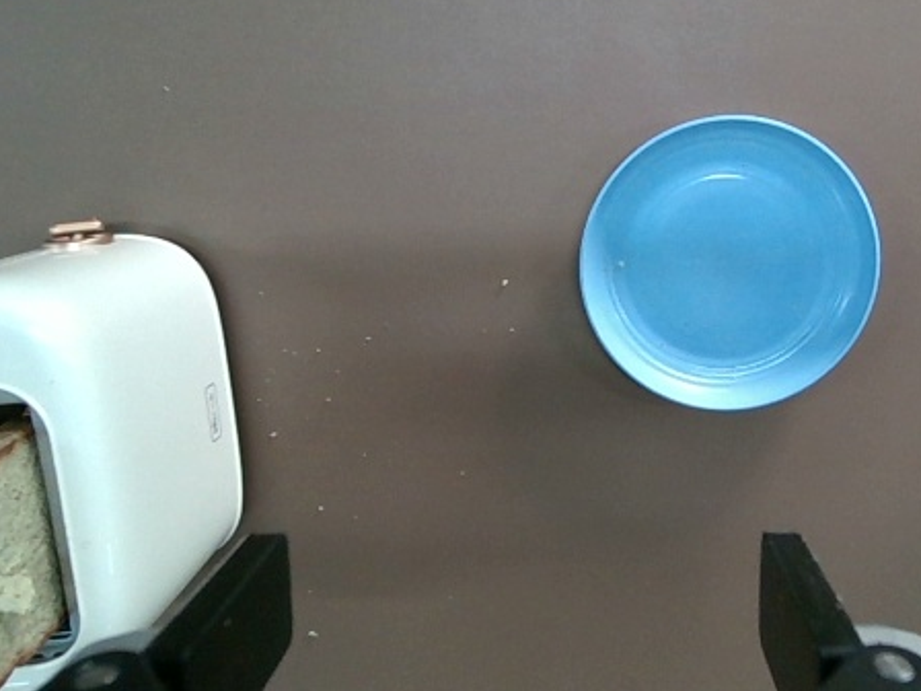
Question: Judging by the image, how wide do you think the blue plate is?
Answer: Roughly 19.6 cm.

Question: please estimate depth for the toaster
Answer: Roughly 40.3 cm.

